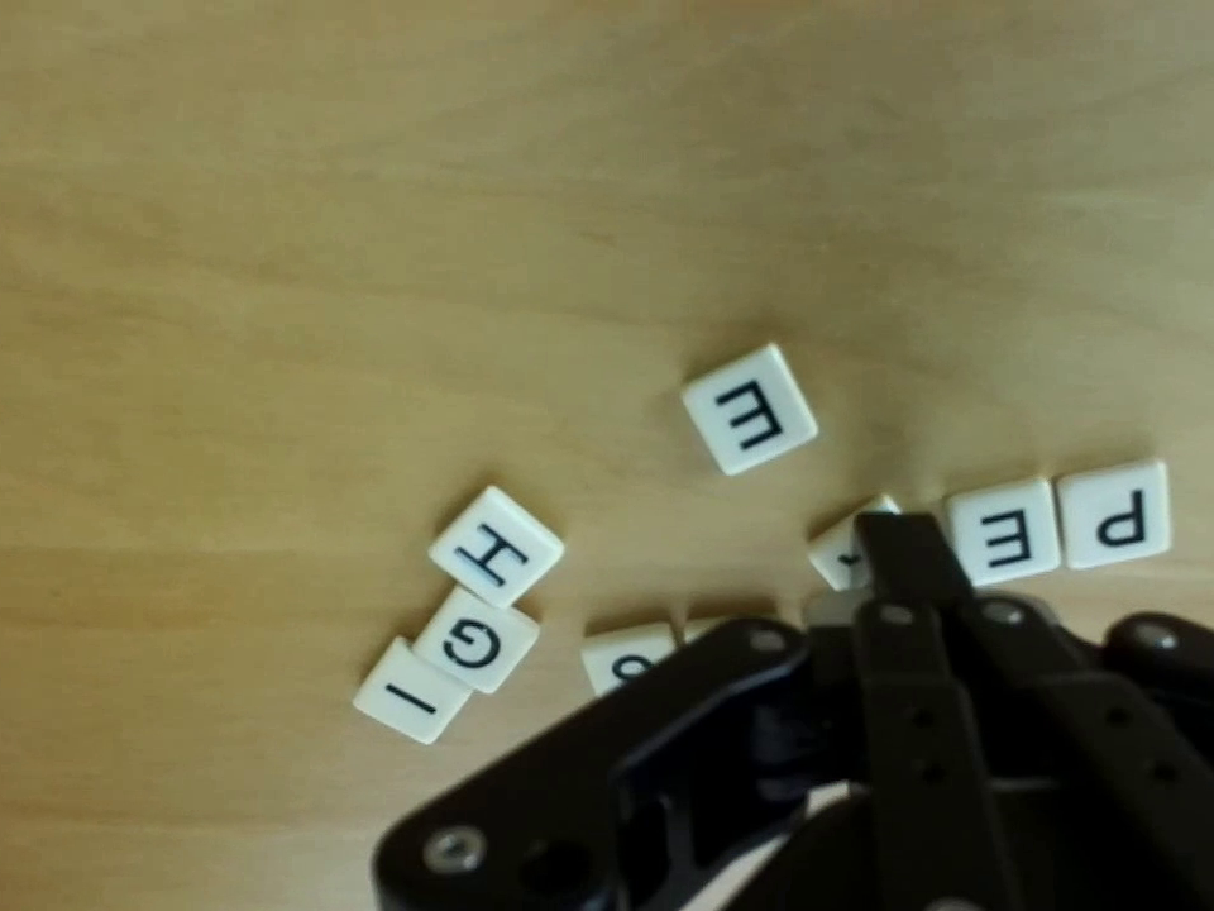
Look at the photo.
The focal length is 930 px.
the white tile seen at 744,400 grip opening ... 0.019 meters.
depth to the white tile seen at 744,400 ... 0.161 meters.
